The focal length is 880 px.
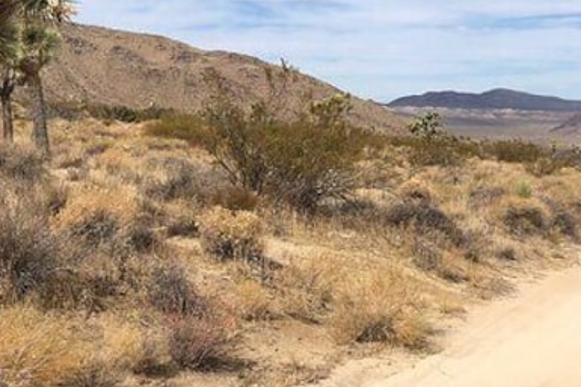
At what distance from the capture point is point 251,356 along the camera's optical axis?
8301mm

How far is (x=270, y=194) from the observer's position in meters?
16.3

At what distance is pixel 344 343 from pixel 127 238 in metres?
3.26

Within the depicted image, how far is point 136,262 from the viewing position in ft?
32.2

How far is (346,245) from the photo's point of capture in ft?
45.6

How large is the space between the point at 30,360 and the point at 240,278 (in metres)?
4.78

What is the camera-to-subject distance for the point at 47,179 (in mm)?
15495

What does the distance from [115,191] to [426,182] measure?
11.7 metres

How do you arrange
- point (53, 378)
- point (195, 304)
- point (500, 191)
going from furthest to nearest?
point (500, 191), point (195, 304), point (53, 378)

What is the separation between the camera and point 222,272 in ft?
35.6

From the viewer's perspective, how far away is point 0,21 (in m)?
11.2

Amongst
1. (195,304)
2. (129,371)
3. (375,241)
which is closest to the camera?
(129,371)

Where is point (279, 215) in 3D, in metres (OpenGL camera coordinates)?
(-0.19, -0.37, -15.18)

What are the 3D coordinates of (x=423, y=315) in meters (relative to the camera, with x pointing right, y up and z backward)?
(1.51, -1.38, -10.14)

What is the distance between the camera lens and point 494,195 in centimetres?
2056

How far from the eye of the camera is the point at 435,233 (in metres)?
14.7

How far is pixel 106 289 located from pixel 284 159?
7509mm

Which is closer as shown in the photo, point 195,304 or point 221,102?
point 195,304

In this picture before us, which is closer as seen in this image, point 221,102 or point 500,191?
point 221,102

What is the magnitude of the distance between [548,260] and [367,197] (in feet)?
13.3

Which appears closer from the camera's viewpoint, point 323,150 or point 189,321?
point 189,321

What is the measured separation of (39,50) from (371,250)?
1521cm

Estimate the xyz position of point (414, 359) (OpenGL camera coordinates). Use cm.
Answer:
(121, -162, -873)
